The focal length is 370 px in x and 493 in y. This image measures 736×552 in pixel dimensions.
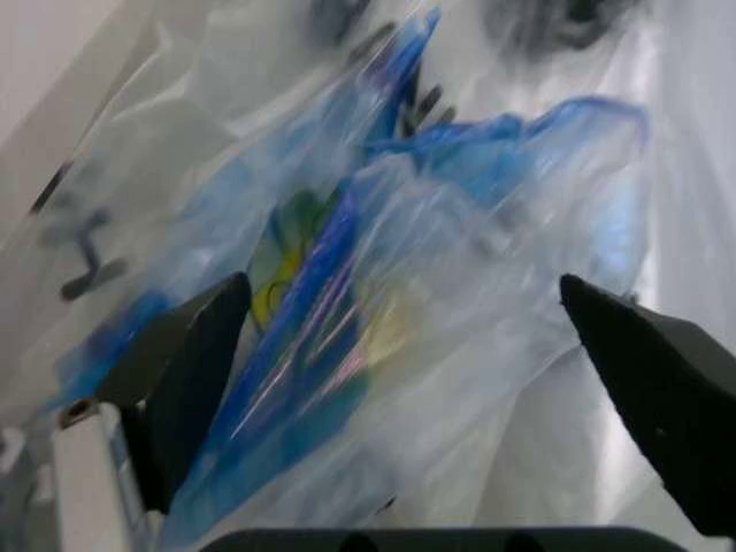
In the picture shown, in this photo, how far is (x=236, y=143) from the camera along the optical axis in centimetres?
23.2

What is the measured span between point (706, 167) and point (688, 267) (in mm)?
46

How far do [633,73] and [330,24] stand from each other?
165mm

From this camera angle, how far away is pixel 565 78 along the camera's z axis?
0.642 ft

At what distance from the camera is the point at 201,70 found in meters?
0.230

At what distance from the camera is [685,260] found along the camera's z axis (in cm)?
18.1

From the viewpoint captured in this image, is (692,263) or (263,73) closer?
(692,263)

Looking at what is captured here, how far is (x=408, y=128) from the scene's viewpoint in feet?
0.705

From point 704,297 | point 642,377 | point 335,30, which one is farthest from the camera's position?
point 335,30

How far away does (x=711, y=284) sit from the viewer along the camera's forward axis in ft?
0.599

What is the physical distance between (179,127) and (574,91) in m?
0.231

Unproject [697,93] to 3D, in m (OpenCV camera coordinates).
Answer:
(0.176, -0.074, 0.195)

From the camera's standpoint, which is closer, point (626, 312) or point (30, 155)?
point (626, 312)

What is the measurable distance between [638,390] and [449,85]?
16.6 cm

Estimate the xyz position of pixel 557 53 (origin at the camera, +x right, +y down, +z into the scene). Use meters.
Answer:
(0.103, -0.090, 0.197)

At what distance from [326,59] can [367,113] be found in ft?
0.126

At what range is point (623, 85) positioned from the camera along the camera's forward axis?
0.187m

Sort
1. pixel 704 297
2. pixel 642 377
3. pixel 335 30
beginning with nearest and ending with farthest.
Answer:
pixel 642 377 < pixel 704 297 < pixel 335 30

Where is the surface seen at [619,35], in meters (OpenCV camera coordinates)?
(0.130, -0.093, 0.188)

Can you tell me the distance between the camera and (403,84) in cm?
21.4

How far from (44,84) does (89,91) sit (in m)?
0.027

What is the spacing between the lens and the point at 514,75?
206 millimetres
